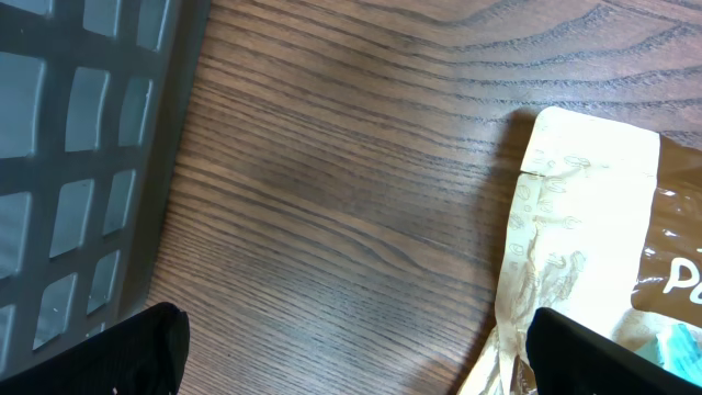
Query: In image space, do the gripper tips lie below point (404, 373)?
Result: no
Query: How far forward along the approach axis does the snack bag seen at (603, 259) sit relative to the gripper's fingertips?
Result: 0.029 metres
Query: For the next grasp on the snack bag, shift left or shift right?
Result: right
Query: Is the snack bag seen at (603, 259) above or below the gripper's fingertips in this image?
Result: above
